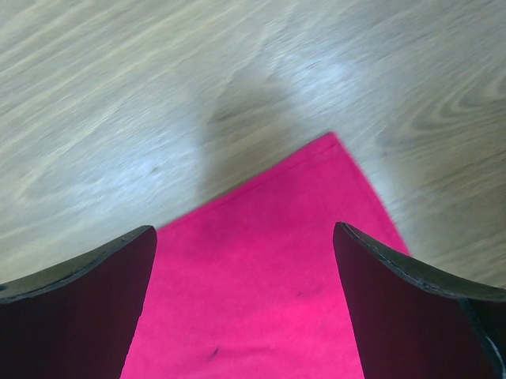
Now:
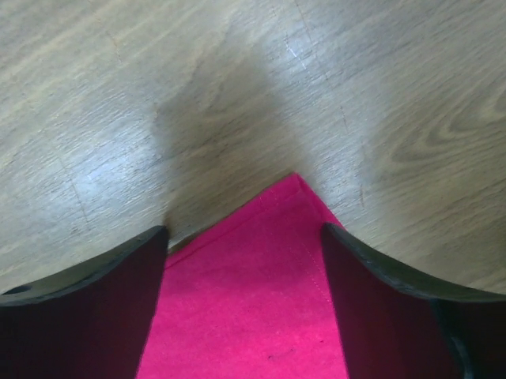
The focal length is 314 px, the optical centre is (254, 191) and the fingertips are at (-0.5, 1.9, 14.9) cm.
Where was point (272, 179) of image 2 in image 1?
[310, 137]
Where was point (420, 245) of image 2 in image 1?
[433, 203]
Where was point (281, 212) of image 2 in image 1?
[317, 163]
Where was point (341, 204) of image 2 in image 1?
[366, 161]
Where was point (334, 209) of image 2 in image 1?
[361, 165]
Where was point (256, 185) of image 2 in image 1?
[296, 142]
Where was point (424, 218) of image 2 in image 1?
[437, 179]
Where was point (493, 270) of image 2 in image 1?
[496, 231]
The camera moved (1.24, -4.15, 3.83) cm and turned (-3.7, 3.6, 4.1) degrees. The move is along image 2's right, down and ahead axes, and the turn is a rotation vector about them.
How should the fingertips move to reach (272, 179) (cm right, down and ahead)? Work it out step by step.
Match in image 1: (310, 137)
Lens distortion: small
With the camera's turn undone = (310, 137) rotated by (3.7, -3.6, -4.1) degrees = (286, 113)
Disparity in y = 113 - 179 = -66 px
Pixels from centre = 113 - 191 = -78 px
Depth = (focal length · move down - pixels from centre · move ahead) / disparity = (314 · (-4.15) - (-78) · 3.83) / (-66) = (-1303.1 - (-298.74)) / (-66) = -1004.36 / (-66) = 15.2 cm
Right of the camera = (x - centre x) · depth / focal length = (272 - 254) · 15.2 / 314 = 0.9 cm
Down from the camera = (y - centre y) · depth / focal length = (179 - 191) · 15.2 / 314 = -0.6 cm
From the fingertips = (right, down, depth) - fingertips = (0.9, -0.6, 15.2) - (-0.5, 1.9, 14.9) = (1.4, -2.5, 0.3) cm
Would closing now pinch that exact spot? no
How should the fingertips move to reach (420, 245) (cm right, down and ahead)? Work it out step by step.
Match in image 1: (433, 203)
Lens distortion: small
With the camera's turn undone = (433, 203) rotated by (3.7, -3.6, -4.1) degrees = (408, 171)
Disparity in y = 171 - 245 = -74 px
Pixels from centre = 171 - 191 = -20 px
Depth = (focal length · move down - pixels from centre · move ahead) / disparity = (314 · (-4.15) - (-20) · 3.83) / (-74) = (-1303.1 - (-76.6)) / (-74) = -1226.5 / (-74) = 16.6 cm
Right of the camera = (x - centre x) · depth / focal length = (420 - 254) · 16.6 / 314 = 8.8 cm
Down from the camera = (y - centre y) · depth / focal length = (245 - 191) · 16.6 / 314 = 2.9 cm
From the fingertips = (right, down, depth) - fingertips = (8.8, 2.9, 16.6) - (-0.5, 1.9, 14.9) = (9.3, 1.0, 1.7) cm
Would closing now pinch that exact spot? no
